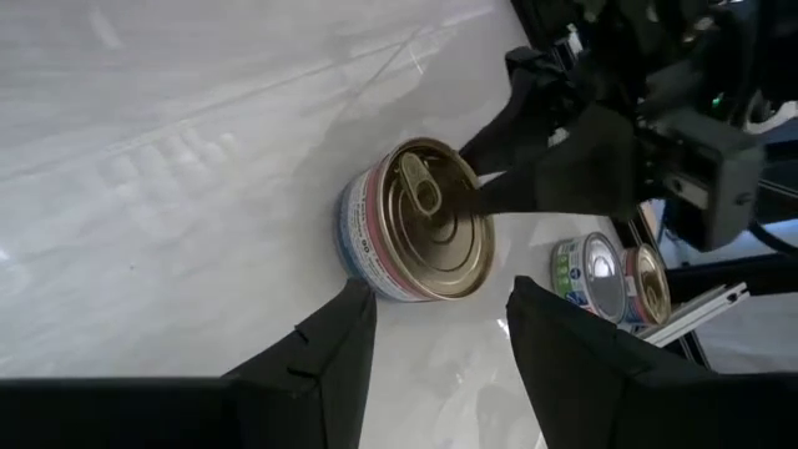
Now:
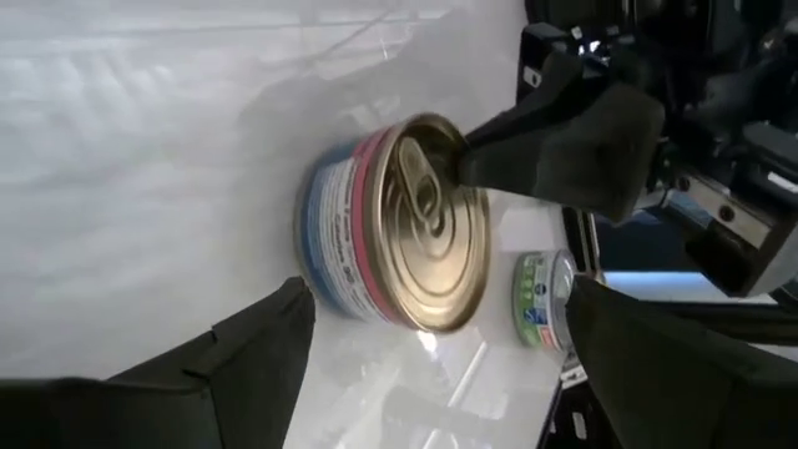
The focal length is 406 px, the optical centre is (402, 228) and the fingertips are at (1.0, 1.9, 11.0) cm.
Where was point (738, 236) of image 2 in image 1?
[690, 202]
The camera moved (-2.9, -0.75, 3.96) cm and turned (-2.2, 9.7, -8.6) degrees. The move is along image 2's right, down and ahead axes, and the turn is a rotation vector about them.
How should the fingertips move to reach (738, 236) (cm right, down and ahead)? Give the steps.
Match in image 1: (690, 202)
Lens distortion: small
Corrected for the turn = (690, 202) rotated by (2.2, -9.7, 8.6) degrees = (599, 224)
Disparity in x = 599 − 738 = -139 px
Pixels from centre = 599 − 402 = 197 px
Depth = (focal length × move right − pixels from centre × move ahead) ÷ disparity = (406 × (-2.9) − 197 × 3.96) ÷ (-139) = (-1177.4 − 780.12) ÷ (-139) = -1957.52 ÷ (-139) = 14.1 cm
Right of the camera ≈ 11.9 cm
Down from the camera ≈ 0.3 cm
From the fingertips = (right, down, depth) − fingertips = (11.9, 0.3, 14.1) − (1.0, 1.9, 11.0) = (10.9, -1.6, 3.1) cm
Between the fingers? no
